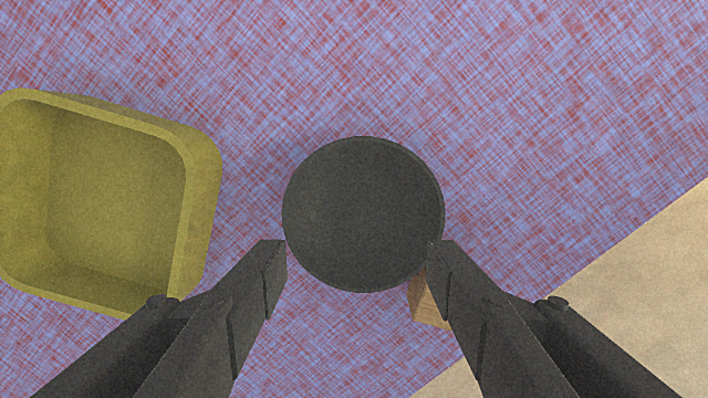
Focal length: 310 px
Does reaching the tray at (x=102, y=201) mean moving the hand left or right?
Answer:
Left.
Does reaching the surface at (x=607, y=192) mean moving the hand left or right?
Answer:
Right.
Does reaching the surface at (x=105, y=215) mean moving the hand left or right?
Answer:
Left.
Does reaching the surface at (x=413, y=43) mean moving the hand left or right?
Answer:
Right.
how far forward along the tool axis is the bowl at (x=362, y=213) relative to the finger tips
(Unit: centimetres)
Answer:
10.3 centimetres.
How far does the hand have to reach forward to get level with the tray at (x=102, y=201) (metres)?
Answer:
0.110 metres.
